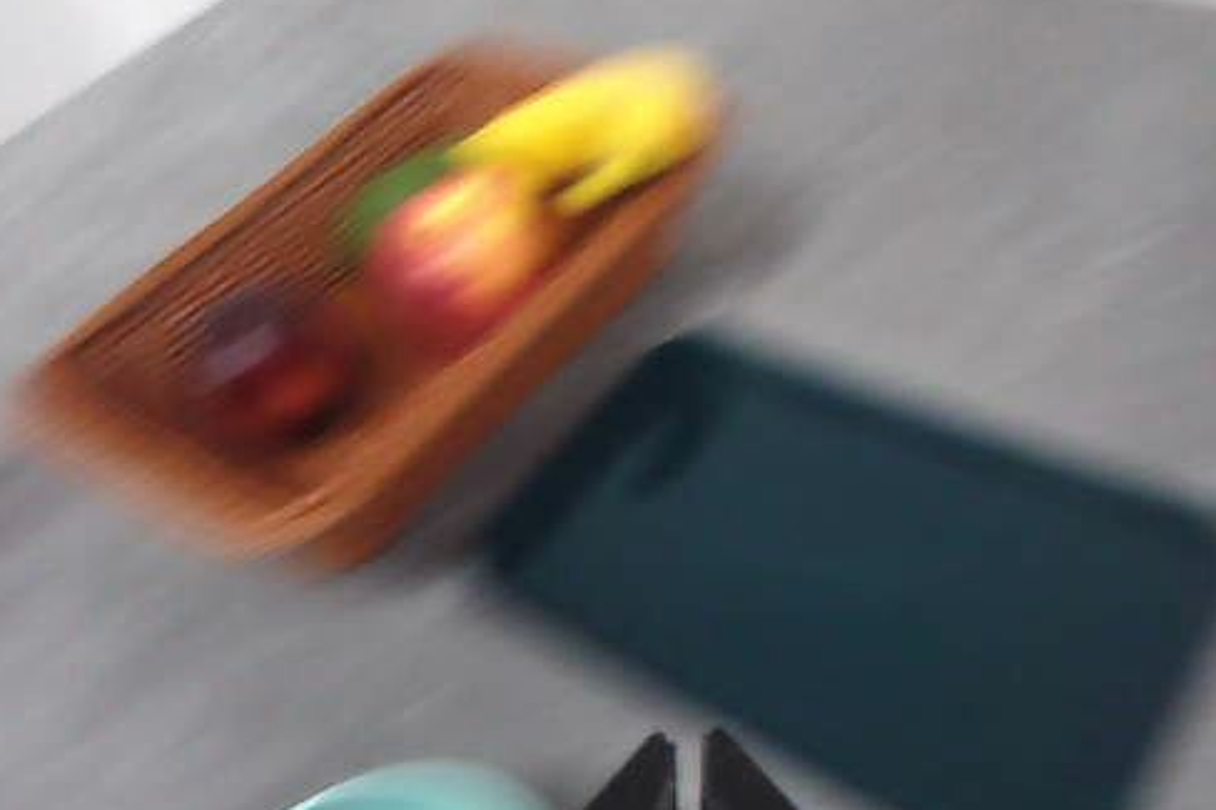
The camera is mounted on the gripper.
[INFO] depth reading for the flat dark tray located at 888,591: 42cm
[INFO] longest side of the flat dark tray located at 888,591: 26cm
